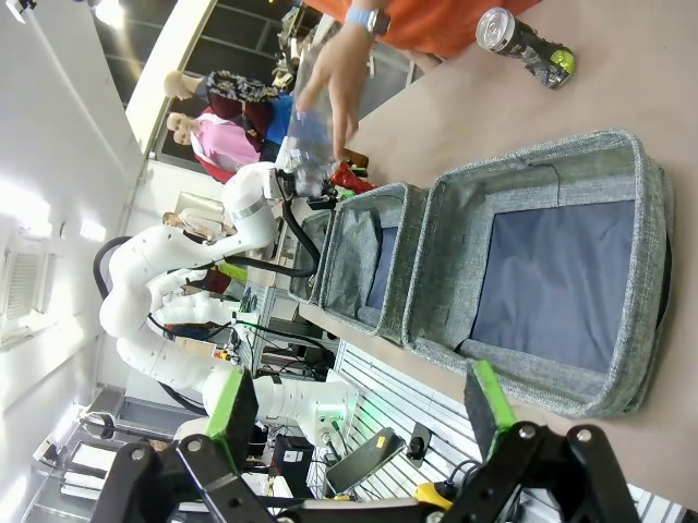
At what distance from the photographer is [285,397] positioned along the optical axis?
3.294 feet

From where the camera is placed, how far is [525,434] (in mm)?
95

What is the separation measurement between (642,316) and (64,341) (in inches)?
181.03

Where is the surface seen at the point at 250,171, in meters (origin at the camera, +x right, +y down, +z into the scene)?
(-0.224, -0.221, 0.854)

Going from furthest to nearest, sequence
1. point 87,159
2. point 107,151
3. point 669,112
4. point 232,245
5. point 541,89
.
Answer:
point 107,151 > point 87,159 > point 232,245 > point 541,89 > point 669,112

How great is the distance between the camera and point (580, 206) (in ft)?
1.152

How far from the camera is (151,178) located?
17.681 feet

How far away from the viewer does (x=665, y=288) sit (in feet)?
0.782

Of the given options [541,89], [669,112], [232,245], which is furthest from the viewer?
[232,245]

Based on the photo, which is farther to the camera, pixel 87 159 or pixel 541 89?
pixel 87 159

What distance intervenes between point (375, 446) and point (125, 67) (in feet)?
19.108

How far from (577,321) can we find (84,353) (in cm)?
531.9

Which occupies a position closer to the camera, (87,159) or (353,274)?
(353,274)

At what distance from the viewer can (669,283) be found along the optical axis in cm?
23.7

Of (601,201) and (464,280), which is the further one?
(464,280)

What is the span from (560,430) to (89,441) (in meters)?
4.899

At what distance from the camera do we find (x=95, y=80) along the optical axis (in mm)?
2820

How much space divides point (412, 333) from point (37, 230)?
3.273 meters

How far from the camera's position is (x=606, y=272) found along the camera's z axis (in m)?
0.312

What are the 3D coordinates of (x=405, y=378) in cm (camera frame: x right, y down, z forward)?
(12.3, 24.2, 85.1)

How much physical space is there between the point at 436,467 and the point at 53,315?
386.8cm

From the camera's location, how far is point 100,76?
9.562 ft

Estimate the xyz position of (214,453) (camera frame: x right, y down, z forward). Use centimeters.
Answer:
(-3.5, 4.7, 9.0)
